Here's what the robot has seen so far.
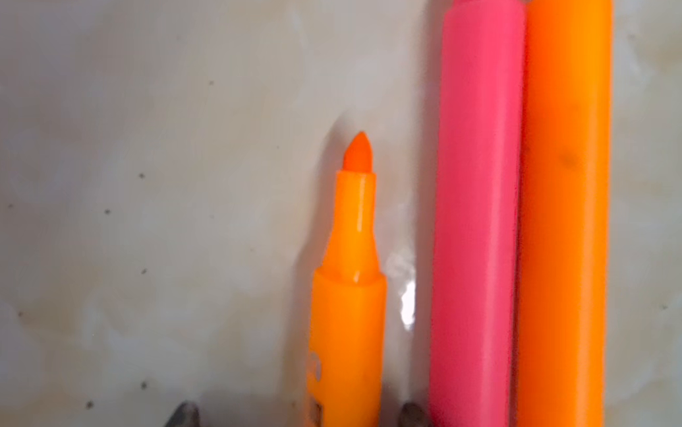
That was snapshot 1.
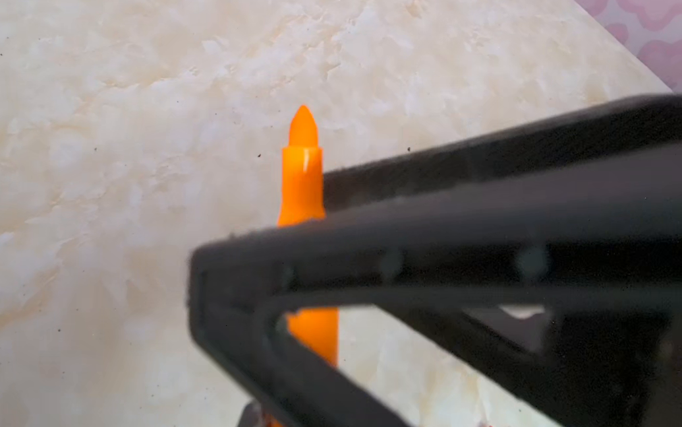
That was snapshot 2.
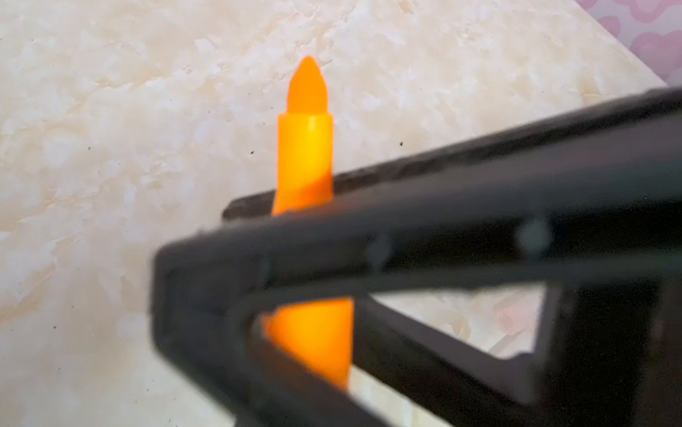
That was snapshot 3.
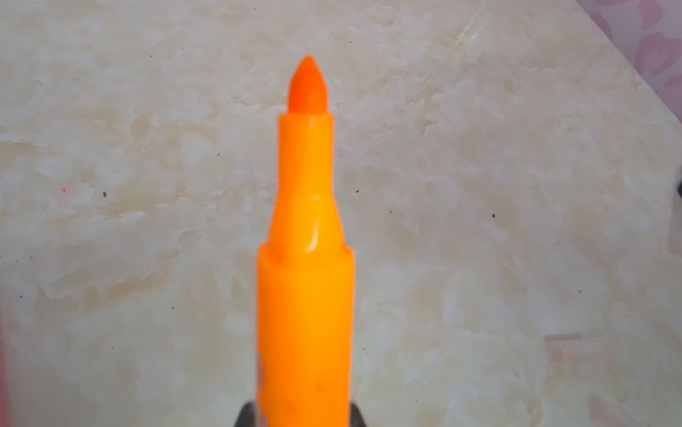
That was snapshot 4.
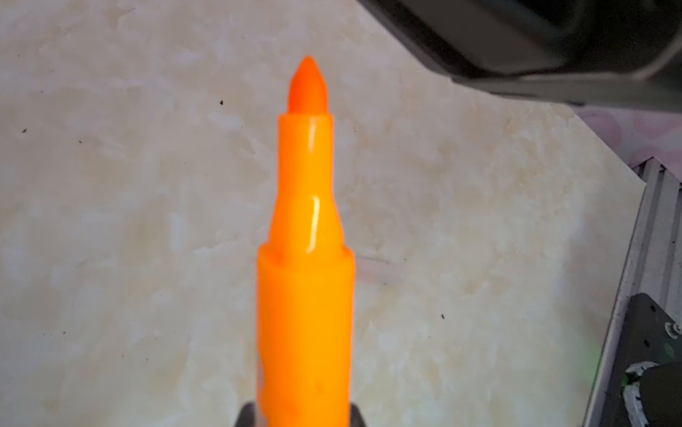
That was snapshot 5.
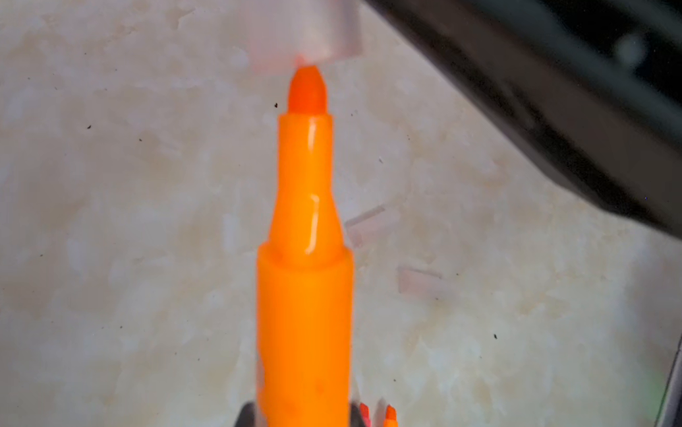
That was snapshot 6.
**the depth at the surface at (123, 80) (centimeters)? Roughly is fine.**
27 cm

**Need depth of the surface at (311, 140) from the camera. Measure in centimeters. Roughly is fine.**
6 cm

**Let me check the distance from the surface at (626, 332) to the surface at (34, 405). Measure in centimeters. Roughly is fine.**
40 cm

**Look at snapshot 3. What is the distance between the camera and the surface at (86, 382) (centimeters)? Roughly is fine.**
23 cm

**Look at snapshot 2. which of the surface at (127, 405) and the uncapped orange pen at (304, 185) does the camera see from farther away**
the surface at (127, 405)

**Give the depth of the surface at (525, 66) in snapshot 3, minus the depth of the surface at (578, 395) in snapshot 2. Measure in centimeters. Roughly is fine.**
37 cm

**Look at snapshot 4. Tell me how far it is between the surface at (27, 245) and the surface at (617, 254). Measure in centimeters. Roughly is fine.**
47 cm

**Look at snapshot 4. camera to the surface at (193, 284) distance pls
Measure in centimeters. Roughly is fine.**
27 cm

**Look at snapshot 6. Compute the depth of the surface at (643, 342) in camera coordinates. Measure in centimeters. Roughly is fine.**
38 cm

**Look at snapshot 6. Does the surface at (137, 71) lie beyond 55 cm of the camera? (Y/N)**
N

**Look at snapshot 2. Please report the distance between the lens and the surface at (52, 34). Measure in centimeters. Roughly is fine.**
31 cm

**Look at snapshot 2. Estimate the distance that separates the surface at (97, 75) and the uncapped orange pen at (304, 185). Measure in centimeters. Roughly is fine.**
29 cm

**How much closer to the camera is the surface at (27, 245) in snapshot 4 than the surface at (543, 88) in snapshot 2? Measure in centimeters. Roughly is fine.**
22 cm

